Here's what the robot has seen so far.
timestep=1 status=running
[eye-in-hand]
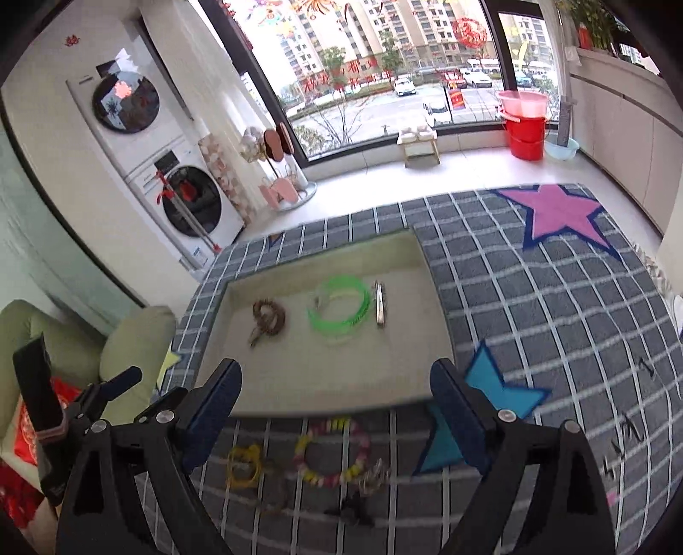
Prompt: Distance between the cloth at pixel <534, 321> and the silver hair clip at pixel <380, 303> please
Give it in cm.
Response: approximately 17.0 cm

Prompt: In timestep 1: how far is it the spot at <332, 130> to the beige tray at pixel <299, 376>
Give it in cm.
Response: approximately 198.6 cm

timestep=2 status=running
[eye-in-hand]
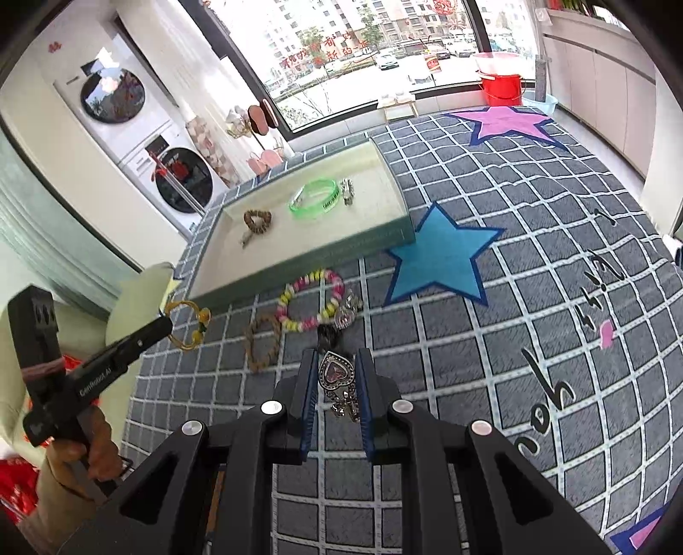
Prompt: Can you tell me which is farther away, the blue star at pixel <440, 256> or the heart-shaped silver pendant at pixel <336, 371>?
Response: the blue star

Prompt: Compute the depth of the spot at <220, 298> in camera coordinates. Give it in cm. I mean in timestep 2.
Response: approximately 30.3 cm

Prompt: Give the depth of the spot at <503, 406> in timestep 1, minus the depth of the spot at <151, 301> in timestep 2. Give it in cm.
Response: -43.5 cm

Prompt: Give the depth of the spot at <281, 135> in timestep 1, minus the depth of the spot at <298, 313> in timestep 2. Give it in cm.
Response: 124.6 cm

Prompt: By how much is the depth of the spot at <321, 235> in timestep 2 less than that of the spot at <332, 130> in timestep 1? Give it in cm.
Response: 144.5 cm

